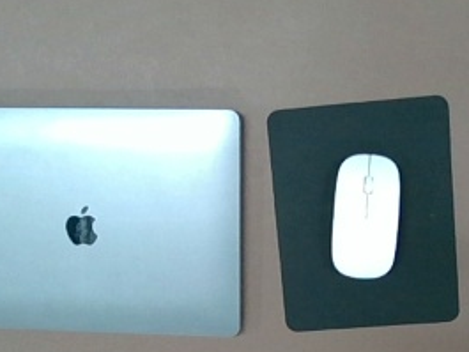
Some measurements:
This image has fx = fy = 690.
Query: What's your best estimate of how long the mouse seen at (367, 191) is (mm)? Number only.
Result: 114
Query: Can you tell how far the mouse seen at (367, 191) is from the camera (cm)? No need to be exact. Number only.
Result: 62
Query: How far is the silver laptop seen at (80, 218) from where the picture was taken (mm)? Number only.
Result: 647
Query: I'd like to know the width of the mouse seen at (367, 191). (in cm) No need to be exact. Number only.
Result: 6
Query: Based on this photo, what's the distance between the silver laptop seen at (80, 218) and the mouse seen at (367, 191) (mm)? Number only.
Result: 270
